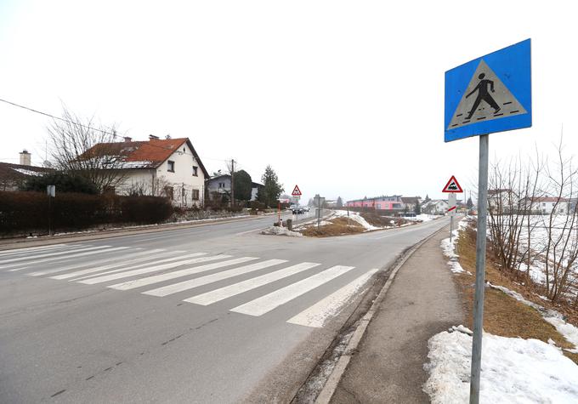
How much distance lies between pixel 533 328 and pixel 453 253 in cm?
818

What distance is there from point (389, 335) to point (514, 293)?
13.2ft

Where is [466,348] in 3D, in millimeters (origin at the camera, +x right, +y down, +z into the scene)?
(2039, 1682, 3686)

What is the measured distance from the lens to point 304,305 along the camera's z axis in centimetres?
561

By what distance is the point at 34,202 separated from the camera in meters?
17.4

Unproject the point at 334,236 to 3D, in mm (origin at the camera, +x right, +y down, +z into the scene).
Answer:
(2950, 2261, 20781)

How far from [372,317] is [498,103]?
3758 mm

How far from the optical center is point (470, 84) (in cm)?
244

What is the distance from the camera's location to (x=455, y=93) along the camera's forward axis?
2.57m

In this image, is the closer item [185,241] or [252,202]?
[185,241]

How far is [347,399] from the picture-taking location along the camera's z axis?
9.53 ft

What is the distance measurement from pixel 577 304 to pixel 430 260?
3642 millimetres

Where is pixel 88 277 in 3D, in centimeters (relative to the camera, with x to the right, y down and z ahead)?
(-470, 177, 752)

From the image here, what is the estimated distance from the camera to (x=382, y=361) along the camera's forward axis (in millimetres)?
3617

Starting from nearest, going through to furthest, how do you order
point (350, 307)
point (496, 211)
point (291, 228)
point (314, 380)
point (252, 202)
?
point (314, 380) < point (350, 307) < point (496, 211) < point (291, 228) < point (252, 202)

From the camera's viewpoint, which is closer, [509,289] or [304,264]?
[509,289]

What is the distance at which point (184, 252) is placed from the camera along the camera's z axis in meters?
11.4

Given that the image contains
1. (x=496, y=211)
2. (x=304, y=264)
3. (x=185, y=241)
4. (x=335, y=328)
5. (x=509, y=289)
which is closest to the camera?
(x=335, y=328)

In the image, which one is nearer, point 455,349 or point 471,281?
point 455,349

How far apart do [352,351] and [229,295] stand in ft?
9.44

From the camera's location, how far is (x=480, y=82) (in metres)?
2.38

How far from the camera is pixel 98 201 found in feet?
69.2

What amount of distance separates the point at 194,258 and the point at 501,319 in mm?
8012
